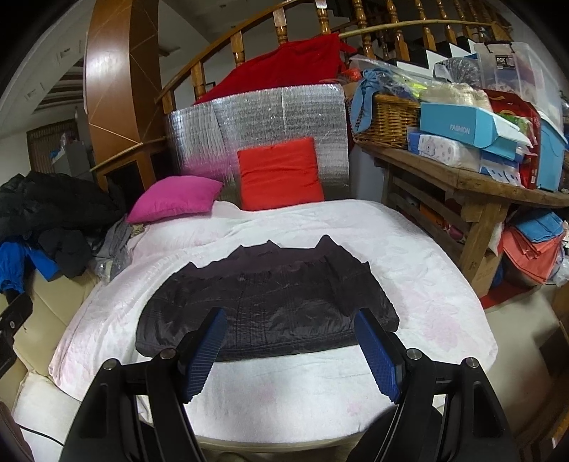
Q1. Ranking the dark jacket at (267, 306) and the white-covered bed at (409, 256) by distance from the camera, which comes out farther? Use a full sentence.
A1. Out of the dark jacket at (267, 306) and the white-covered bed at (409, 256), the one further from the camera is the white-covered bed.

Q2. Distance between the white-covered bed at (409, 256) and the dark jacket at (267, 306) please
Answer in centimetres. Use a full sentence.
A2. A string stretched from the white-covered bed at (409, 256) to the dark jacket at (267, 306) would measure 42.6cm.

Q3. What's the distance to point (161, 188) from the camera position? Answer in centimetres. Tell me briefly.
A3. The distance between the lens and point (161, 188) is 80.5cm.

